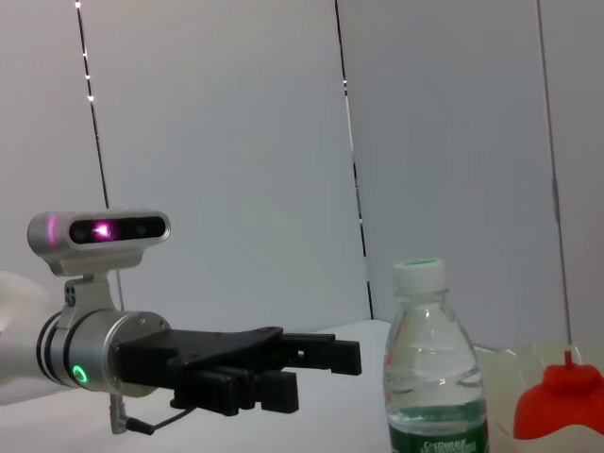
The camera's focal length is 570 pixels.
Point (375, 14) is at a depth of 86.8 cm.
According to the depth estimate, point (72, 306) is 41.2 cm from the camera.
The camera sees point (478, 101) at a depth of 70.7 cm.
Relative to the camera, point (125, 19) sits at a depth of 82.3 cm.
